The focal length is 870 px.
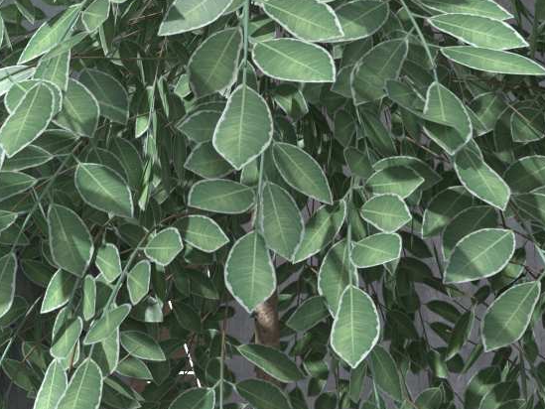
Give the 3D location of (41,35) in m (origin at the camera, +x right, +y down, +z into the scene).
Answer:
(-0.19, -0.14, 0.76)

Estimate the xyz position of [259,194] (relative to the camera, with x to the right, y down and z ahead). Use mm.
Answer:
(-9, -7, 640)

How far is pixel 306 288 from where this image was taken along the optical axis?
4.16 feet

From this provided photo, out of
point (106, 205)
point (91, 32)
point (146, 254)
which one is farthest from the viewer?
point (106, 205)

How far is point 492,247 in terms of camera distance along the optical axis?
2.14 ft

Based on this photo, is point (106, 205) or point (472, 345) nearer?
point (106, 205)

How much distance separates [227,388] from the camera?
727mm

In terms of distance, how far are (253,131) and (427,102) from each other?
13 cm

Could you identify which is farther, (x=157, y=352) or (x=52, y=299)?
(x=157, y=352)

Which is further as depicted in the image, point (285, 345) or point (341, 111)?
point (285, 345)

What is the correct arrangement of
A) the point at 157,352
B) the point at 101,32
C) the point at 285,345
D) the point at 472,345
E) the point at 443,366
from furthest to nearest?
the point at 472,345, the point at 285,345, the point at 443,366, the point at 157,352, the point at 101,32

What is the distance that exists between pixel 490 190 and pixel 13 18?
0.74m

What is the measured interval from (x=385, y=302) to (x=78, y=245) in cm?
66

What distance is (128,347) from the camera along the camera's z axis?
3.38ft

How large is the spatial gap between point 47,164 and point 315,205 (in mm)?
3560

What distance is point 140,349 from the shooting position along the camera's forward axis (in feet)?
3.38

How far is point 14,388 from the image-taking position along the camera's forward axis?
108 centimetres

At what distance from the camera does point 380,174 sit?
682 mm

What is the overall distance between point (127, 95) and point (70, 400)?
12.5 inches

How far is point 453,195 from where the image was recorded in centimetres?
73

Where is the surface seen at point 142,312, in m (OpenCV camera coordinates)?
(-0.17, 0.14, 1.14)

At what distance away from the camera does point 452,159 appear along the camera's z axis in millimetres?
646

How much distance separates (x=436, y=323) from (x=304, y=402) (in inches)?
9.4
